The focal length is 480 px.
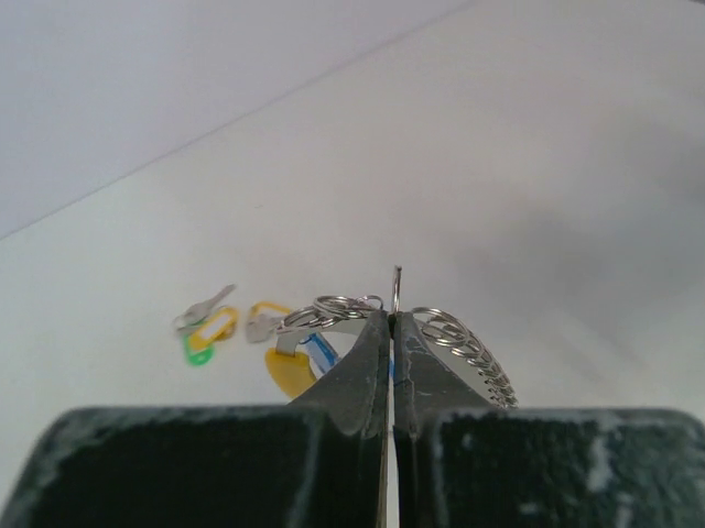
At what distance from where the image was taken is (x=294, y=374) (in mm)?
180

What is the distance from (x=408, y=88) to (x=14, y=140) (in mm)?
446

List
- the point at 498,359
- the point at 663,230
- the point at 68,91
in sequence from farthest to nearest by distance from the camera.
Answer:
1. the point at 68,91
2. the point at 663,230
3. the point at 498,359

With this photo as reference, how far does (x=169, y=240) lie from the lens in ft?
1.73

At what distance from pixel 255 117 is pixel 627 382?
537mm

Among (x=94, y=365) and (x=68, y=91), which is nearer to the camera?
(x=94, y=365)

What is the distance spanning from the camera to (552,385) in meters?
0.34

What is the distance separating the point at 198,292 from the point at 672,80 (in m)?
0.57

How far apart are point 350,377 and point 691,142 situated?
1.714 feet

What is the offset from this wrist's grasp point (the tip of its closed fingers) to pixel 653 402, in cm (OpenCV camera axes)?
(19.9, 7.9, 16.4)

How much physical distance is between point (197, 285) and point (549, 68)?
494 mm

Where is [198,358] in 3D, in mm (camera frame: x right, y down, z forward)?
(-131, 81, 422)

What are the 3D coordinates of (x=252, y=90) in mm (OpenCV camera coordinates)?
(-129, -227, 639)

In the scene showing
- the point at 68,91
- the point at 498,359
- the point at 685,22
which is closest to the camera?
the point at 498,359

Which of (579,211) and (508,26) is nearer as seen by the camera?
(579,211)

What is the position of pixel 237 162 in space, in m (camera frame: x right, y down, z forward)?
(-0.137, -0.123, 0.590)

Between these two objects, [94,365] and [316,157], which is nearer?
[94,365]

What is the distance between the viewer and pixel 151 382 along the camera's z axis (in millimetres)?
418

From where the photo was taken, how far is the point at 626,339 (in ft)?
1.13

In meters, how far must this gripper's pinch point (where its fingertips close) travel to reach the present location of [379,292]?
0.28

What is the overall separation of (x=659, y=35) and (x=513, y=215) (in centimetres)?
37.3

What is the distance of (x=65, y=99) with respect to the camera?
0.54m

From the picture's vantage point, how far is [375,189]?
509 mm

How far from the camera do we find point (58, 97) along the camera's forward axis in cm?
53.4

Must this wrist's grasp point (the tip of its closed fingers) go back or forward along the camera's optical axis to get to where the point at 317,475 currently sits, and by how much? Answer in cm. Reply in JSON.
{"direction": "back", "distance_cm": 11.5}

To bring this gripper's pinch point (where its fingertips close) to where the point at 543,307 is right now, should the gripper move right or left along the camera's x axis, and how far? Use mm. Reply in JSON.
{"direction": "right", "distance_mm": 145}

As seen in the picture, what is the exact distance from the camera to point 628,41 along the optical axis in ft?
1.92
